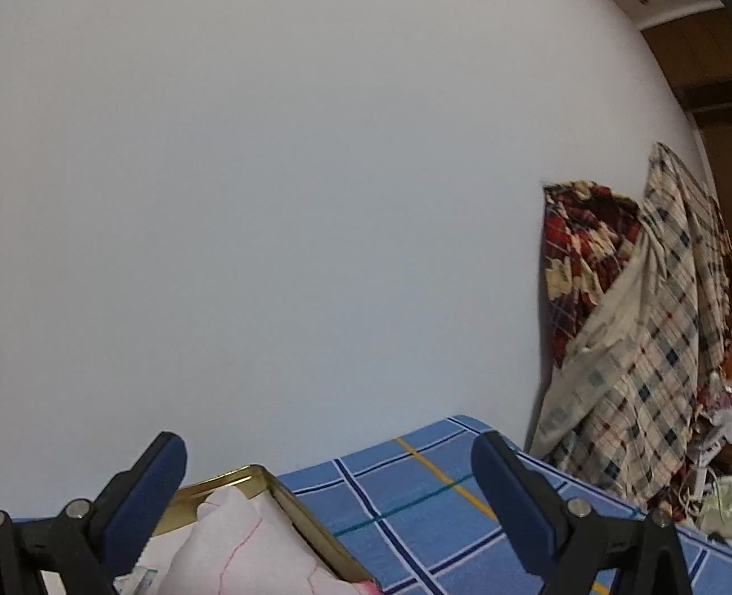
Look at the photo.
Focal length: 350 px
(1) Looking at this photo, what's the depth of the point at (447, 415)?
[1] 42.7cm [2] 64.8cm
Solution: 1
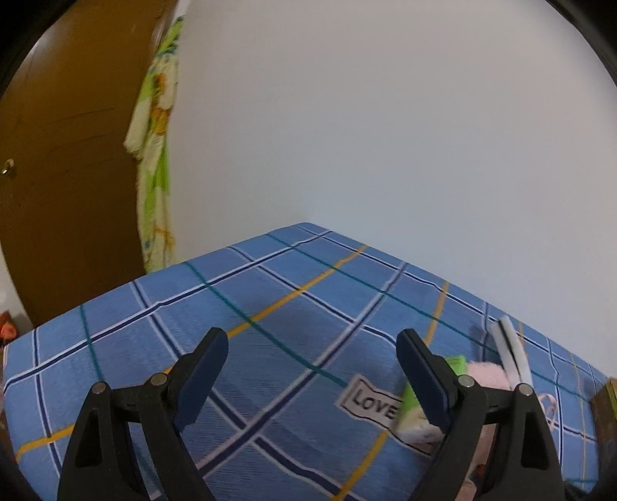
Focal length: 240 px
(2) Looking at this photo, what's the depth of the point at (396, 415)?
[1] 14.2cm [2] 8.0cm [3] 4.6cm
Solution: 1
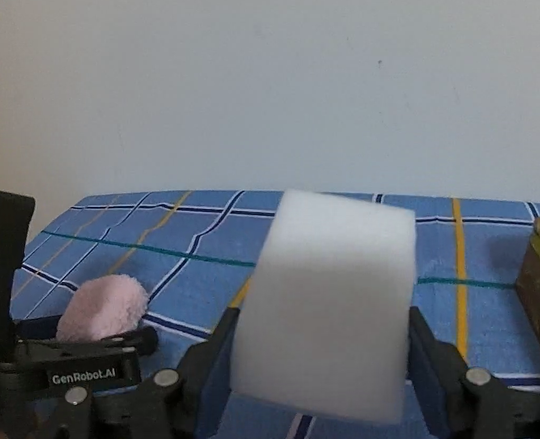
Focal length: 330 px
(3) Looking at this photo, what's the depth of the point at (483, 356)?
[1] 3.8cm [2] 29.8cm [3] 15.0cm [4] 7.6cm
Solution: 3
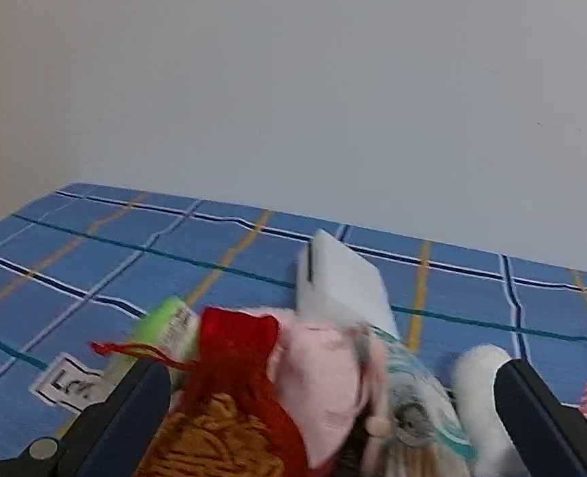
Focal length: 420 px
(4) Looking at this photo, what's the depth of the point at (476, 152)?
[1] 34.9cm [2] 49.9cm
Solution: 1
